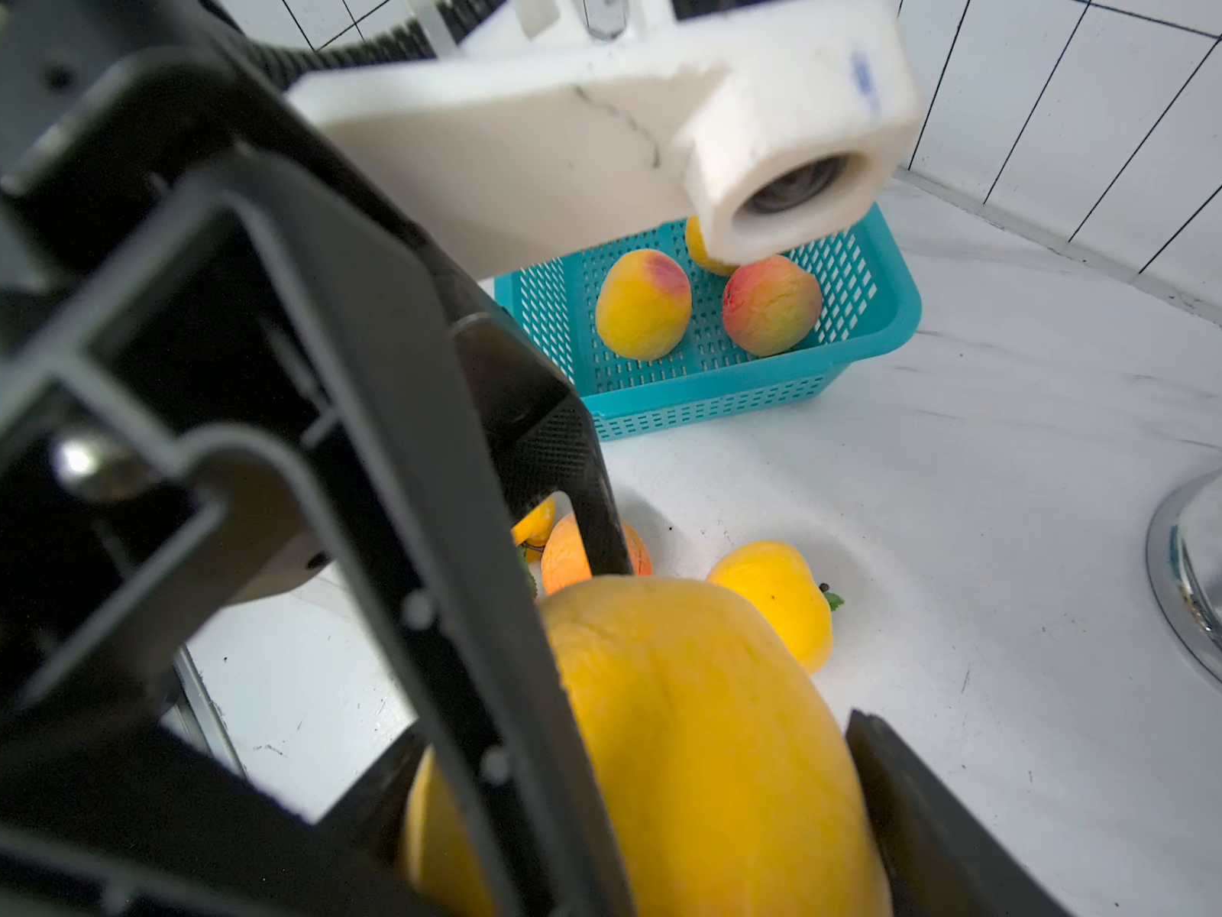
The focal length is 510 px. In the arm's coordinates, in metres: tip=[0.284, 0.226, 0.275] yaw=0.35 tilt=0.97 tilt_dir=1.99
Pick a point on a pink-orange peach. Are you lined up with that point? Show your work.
Pink-orange peach: pixel (771, 294)
Where the gripper would land if lowered vertically: (685, 758)
Offset right in the picture ≈ 0.071 m
Offset up in the picture ≈ 0.271 m
Picture right, in the arm's axes = (cos(yaw), sin(yaw)) = (cos(0.35), sin(0.35)) = (0.939, 0.343)
Picture up, in the arm's axes = (-sin(yaw), cos(yaw)) = (-0.343, 0.939)
Move = offset right · picture right + offset up · picture up = 0.071 · (0.939, 0.343) + 0.271 · (-0.343, 0.939) = (-0.026, 0.279) m
New position = tip + move = (0.284, 0.226) + (-0.026, 0.279) = (0.258, 0.505) m
Distance to move = √((-0.026)² + 0.279²) = 0.280 m
Lined up (within 0.02 m)? 0.280 ≥ 0.02, so no
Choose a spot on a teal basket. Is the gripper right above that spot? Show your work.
Teal basket: pixel (705, 380)
Where the gripper would land if lowered vertically: (685, 758)
Offset right in the picture ≈ 0.020 m
Offset up in the picture ≈ 0.184 m
Picture right, in the arm's axes = (cos(yaw), sin(yaw)) = (cos(0.35), sin(0.35)) = (0.939, 0.343)
Picture up, in the arm's axes = (-sin(yaw), cos(yaw)) = (-0.343, 0.939)
Move = offset right · picture right + offset up · picture up = 0.020 · (0.939, 0.343) + 0.184 · (-0.343, 0.939) = (-0.044, 0.180) m
New position = tip + move = (0.284, 0.226) + (-0.044, 0.180) = (0.240, 0.406) m
Distance to move = √((-0.044)² + 0.180²) = 0.185 m
Lined up (within 0.02 m)? 0.185 ≥ 0.02, so no
